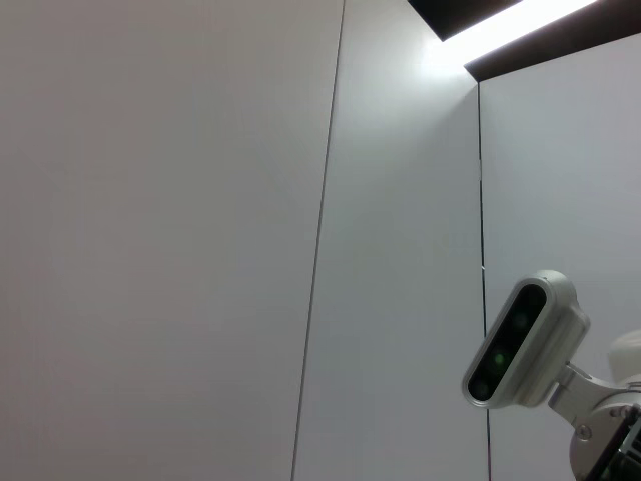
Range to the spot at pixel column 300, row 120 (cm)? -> 74.1 cm
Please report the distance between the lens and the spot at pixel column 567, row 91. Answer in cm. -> 108.5 cm
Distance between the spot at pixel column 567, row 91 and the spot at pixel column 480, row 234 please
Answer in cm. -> 29.5 cm
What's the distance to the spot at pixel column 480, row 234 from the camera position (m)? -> 1.080 m
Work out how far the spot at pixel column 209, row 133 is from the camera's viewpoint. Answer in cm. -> 61.6 cm
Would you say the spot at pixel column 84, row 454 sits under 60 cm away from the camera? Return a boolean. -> True
